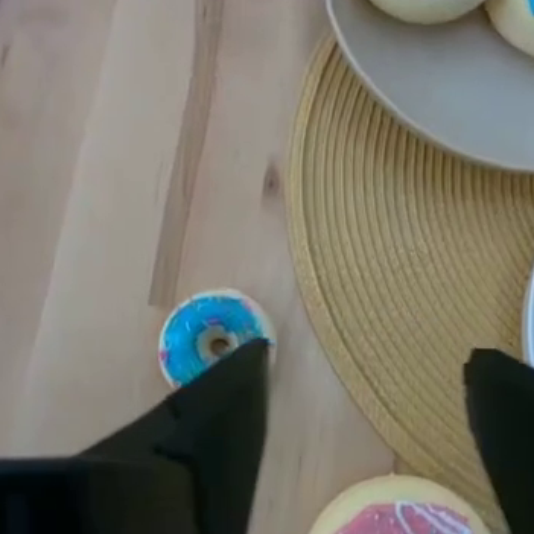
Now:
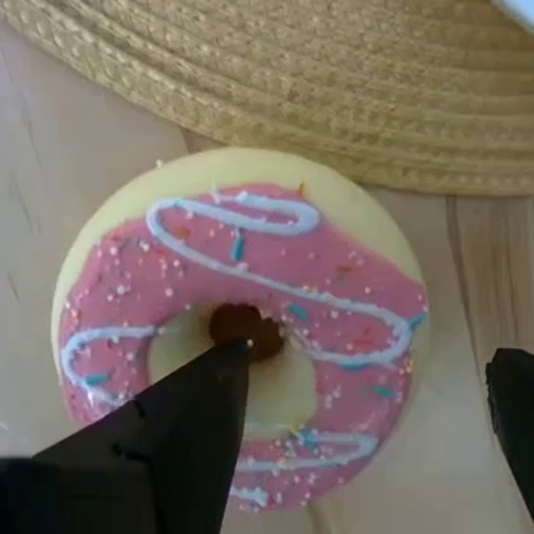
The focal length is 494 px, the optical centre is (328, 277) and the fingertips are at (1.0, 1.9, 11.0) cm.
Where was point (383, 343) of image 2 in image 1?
out of view
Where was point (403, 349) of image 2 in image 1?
out of view
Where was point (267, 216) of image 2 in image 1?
[449, 527]
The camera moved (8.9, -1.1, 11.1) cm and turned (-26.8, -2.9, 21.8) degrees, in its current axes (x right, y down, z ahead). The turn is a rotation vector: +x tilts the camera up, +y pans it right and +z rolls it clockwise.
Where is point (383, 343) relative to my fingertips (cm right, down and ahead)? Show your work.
Match in image 1: out of view, so can't triangulate
Estimated depth ≈ 10.0 cm
Right of the camera = (x - centre x) × depth / focal length = (383 - 328) × 10.0 / 494 = 1.1 cm
Down from the camera = (y - centre y) × depth / focal length = (343 - 277) × 10.0 / 494 = 1.3 cm
Offset = (right, down, depth) - fingertips = (1.1, 1.3, 10.0) - (1.0, 1.9, 11.0) = (0.1, -0.6, -1.0) cm
Between the fingers? yes
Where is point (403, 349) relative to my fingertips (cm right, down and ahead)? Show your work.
Match in image 1: out of view, so can't triangulate
Estimated depth ≈ 10.1 cm
Right of the camera = (x - centre x) × depth / focal length = (403 - 328) × 10.1 / 494 = 1.5 cm
Down from the camera = (y - centre y) × depth / focal length = (349 - 277) × 10.1 / 494 = 1.5 cm
Offset = (right, down, depth) - fingertips = (1.5, 1.5, 10.1) - (1.0, 1.9, 11.0) = (0.5, -0.4, -0.9) cm
Between the fingers? yes
